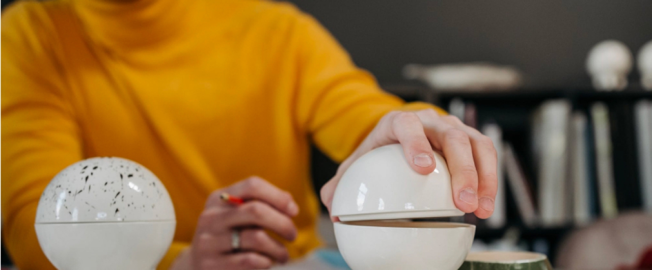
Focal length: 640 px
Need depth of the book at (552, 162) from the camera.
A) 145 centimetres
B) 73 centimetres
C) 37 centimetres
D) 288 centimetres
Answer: A
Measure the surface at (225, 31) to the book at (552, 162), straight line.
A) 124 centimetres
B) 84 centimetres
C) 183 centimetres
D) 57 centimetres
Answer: B
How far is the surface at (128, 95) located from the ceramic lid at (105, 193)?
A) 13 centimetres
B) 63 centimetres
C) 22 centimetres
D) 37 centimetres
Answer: D
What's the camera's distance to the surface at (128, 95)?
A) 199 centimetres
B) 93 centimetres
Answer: B
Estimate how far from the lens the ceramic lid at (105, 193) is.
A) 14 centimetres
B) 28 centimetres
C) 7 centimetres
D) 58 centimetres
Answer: D
